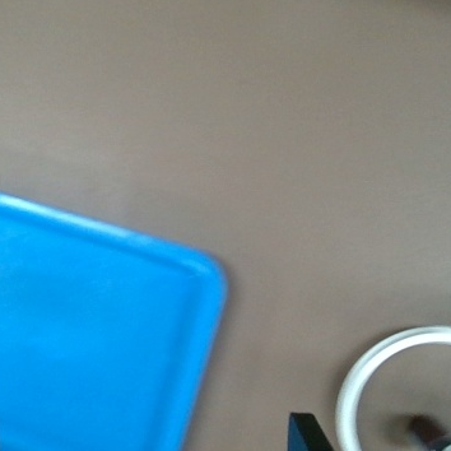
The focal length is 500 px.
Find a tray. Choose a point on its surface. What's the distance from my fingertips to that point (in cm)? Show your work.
Where the fingertips would meet: at (142, 439), depth ≈ 16.4 cm
Tray: at (41, 324), depth ≈ 48.0 cm
Ahead = object depth - fingertip depth = 48.0 - 16.4 = 31.6 cm
Right of the fingertips ≈ -11.8 cm
Down from the fingertips ≈ 0.7 cm
Straight-line distance = sqrt(ahead^2 + right^2 + down^2) = sqrt(31.6^2 + (-11.8)^2 + 0.7^2) = 33.7 cm
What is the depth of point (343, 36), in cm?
43.6
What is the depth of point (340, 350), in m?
0.441
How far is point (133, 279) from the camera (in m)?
0.466
